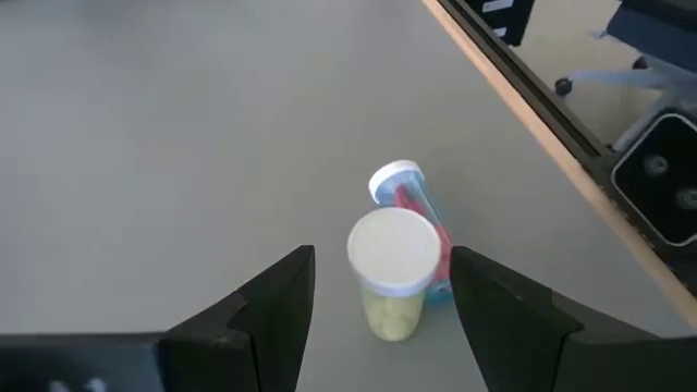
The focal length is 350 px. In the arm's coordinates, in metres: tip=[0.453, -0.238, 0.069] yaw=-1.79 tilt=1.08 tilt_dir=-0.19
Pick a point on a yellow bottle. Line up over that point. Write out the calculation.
Yellow bottle: pixel (391, 272)
Where the gripper would land: (383, 261)
Error right in the image ≈ 0.001 m
Error up in the image ≈ -0.009 m
Image right, in the arm's axes = (cos(yaw), sin(yaw)) = (cos(-1.79), sin(-1.79)) = (-0.217, -0.976)
Image up, in the arm's axes = (-sin(yaw), cos(yaw)) = (0.976, -0.217)
Move = error right * image right + error up * image up = 0.001 * (-0.217, -0.976) + (-0.009) * (0.976, -0.217) = (-0.009, 0.001) m
Goal = tip + move = (0.453, -0.238) + (-0.009, 0.001) = (0.444, -0.237) m
Length of the move = sqrt((-0.009)^2 + 0.001^2) = 0.009 m
Lined up before moving (within 0.02 m)? 0.009 < 0.02, so yes
